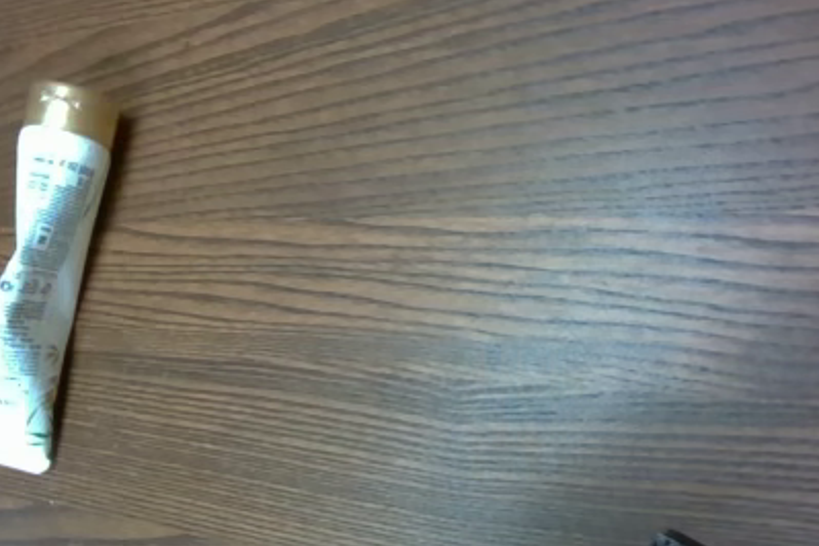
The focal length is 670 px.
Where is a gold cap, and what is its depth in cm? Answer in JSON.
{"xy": [76, 109], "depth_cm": 34.5}
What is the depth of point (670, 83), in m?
0.271
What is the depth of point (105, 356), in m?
0.376
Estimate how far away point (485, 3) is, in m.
0.305
